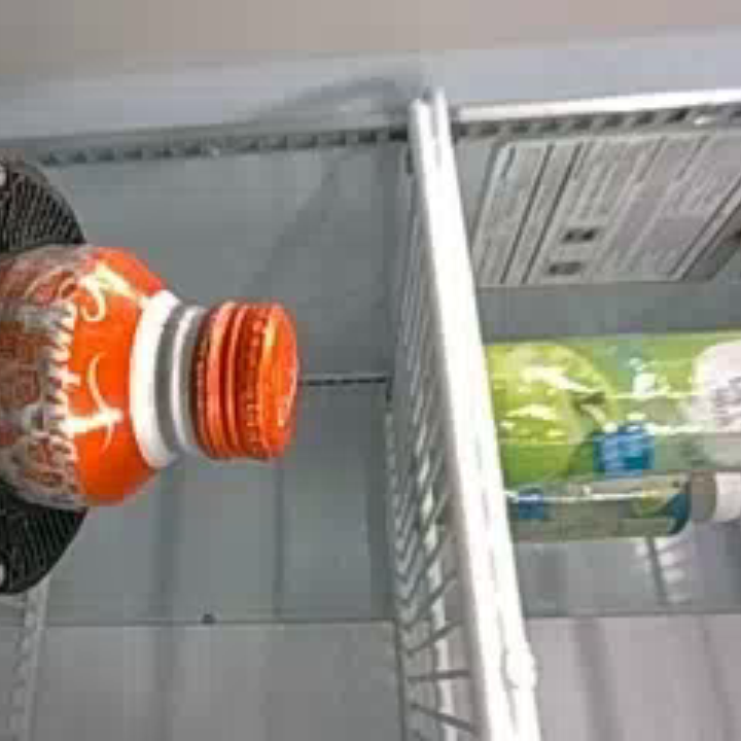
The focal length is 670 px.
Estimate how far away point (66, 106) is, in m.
0.296
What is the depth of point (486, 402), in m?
0.211
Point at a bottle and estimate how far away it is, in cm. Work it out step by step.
Position in the image: (32, 375)
Endpoints: (16, 260), (16, 489)
Size in the image = 489 - 260 = 229 px
True size ~ 5.0 cm
Distance = focal length * true size / size in the image = 670 * 5.0 / 229 = 14.6 cm
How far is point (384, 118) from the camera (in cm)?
30.4
